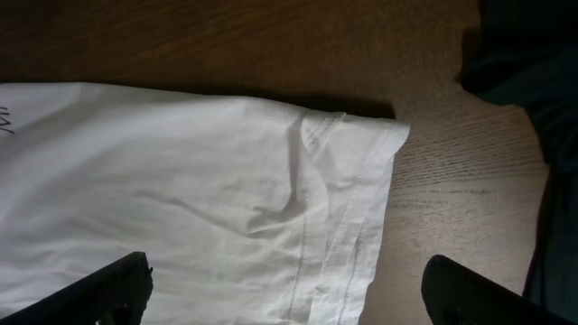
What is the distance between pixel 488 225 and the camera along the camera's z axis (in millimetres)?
255

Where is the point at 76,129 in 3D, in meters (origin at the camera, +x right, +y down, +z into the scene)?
(-0.164, -0.025, 0.227)

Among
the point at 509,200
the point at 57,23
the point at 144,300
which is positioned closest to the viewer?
the point at 144,300

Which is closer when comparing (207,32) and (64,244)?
(207,32)

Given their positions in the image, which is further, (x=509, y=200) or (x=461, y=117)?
(x=509, y=200)

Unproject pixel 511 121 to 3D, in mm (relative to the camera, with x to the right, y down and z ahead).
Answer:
(171, -30, 220)

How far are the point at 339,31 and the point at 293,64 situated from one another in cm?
3.8

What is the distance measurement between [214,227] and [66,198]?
129 millimetres

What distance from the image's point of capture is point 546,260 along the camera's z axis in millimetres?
263

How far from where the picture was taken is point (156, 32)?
0.200m

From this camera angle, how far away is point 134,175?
0.239 m

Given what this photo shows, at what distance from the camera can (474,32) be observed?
0.647 feet

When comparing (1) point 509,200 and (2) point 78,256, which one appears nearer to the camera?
(1) point 509,200

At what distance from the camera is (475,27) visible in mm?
196

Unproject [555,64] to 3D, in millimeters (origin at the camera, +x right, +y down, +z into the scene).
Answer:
(179, -64, 193)

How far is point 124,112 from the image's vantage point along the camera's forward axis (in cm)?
22.0

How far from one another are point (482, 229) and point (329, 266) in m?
0.139

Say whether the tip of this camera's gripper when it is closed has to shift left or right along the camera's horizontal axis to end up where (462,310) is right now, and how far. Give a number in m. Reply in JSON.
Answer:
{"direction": "right", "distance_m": 0.046}

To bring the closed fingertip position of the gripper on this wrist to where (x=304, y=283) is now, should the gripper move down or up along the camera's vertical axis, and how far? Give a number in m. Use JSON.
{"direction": "down", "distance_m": 0.081}

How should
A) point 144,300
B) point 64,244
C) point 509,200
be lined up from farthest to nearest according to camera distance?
point 64,244, point 509,200, point 144,300

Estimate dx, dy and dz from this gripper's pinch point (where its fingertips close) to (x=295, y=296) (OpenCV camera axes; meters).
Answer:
(0.009, 0.095, 0.187)

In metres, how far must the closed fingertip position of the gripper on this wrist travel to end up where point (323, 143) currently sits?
0.137

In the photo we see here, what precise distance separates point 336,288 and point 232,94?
201 millimetres

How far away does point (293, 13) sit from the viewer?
19.5 cm

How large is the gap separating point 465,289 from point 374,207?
17.6cm

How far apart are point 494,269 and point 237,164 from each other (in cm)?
25.7

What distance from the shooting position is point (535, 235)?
0.258 metres
